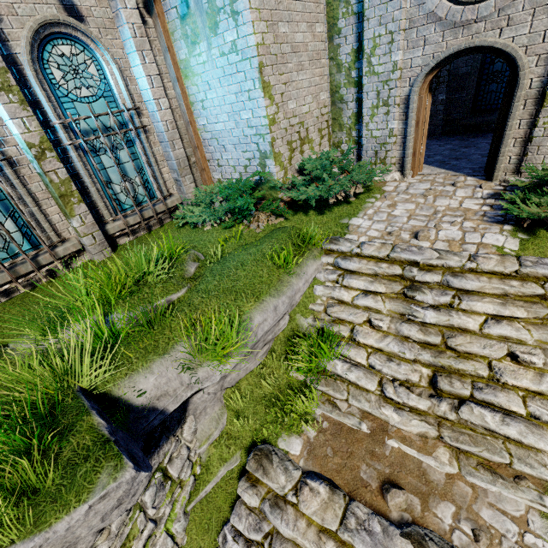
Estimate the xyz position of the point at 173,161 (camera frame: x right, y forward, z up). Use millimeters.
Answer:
(-2831, 7711, 3169)

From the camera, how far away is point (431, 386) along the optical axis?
4652mm

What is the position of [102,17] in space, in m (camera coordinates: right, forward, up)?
(-3.80, 6.07, 5.68)

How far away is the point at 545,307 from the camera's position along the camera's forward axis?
14.3 ft

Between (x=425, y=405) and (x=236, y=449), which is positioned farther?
(x=236, y=449)

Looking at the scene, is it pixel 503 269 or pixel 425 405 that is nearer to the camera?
pixel 425 405

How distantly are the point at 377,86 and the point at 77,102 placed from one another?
23.9ft

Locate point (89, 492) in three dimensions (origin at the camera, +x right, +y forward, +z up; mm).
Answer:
(-1639, 2434, -1943)

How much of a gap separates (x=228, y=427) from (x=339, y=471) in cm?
213

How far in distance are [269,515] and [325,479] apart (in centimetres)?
99

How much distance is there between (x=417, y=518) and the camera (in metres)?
3.75

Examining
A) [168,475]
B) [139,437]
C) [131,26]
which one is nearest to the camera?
[139,437]

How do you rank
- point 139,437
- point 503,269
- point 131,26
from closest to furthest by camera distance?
point 139,437 → point 503,269 → point 131,26

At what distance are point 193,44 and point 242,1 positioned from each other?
6.06ft

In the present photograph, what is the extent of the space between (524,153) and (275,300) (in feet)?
21.8

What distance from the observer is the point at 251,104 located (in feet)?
21.7

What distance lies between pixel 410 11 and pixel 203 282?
7585 mm

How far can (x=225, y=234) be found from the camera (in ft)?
23.8

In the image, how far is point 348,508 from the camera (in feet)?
12.9

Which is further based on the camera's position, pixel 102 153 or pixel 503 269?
pixel 102 153

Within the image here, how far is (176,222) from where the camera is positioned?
823cm

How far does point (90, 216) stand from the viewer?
6.41 m

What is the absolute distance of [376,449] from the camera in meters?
4.38
